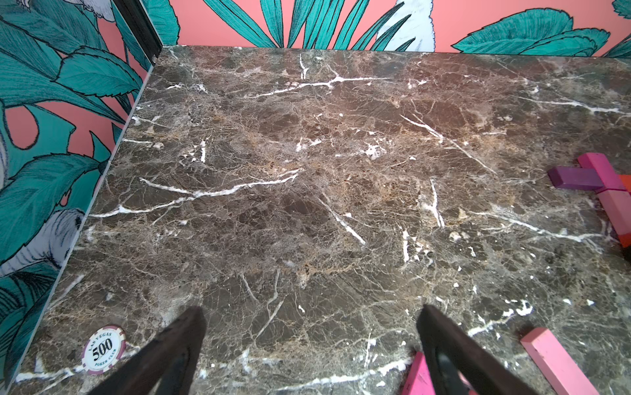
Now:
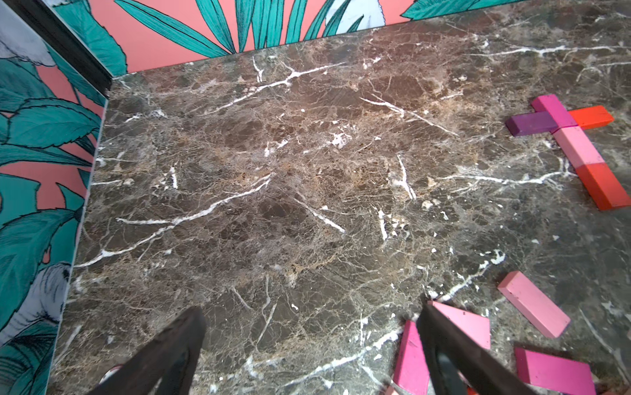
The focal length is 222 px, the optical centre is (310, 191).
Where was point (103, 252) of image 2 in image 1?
[120, 207]
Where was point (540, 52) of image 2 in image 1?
[592, 110]
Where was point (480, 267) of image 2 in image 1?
[504, 314]
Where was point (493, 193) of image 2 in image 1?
[527, 240]
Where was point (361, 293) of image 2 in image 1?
[373, 312]
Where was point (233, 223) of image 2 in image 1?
[253, 209]
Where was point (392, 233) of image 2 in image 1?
[415, 257]
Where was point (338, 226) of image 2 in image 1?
[359, 237]
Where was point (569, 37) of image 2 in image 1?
[623, 101]
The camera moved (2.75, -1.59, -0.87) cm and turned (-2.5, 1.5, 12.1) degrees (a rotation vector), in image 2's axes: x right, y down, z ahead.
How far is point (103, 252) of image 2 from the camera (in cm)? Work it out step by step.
Match in image 1: (120, 207)
Lens distortion: small
Without the rotation = (120, 207) rotated by (2.5, -1.5, -12.1) degrees = (118, 238)
Disparity in x = 118 - 103 = 15 px
Pixels from centre = 118 - 310 = -192 px
Depth = (focal length * move right - pixels from centre * move ahead) / disparity = (222 * 2.75 - (-192) * (-0.87)) / 15 = (610.5 - 167.04) / 15 = 443.46 / 15 = 29.6 cm
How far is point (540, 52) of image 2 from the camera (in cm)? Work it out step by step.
Match in image 1: (592, 110)
Lens distortion: small, but non-square pixels can throw off triangulation
Depth ≈ 42.5 cm
